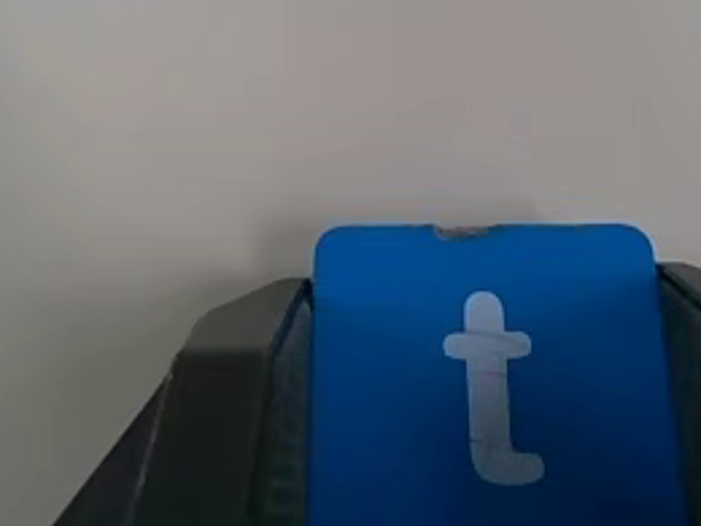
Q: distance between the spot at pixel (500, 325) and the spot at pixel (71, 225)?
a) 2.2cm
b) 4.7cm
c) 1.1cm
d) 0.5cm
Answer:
b
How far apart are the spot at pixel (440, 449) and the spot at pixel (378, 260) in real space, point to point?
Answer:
1.8cm
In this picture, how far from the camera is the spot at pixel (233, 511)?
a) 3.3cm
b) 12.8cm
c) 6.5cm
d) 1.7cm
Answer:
c
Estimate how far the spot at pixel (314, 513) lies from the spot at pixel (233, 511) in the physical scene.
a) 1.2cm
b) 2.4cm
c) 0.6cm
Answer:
b
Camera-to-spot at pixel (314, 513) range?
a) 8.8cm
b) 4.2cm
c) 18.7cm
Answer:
a
